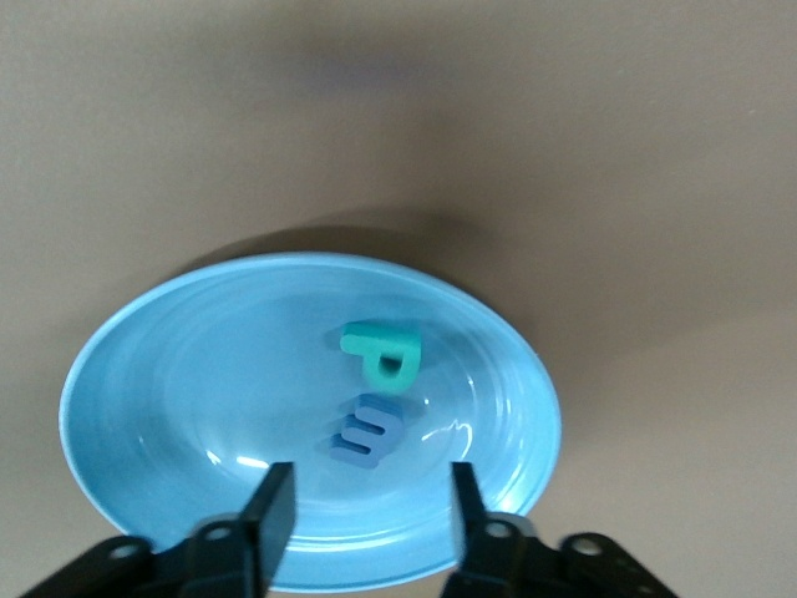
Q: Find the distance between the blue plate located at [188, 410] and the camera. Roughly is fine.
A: 203 mm.
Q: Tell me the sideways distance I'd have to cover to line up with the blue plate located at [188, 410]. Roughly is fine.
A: Left: 80 mm.
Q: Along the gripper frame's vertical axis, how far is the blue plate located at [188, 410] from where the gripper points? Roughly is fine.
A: Up: 14 mm.
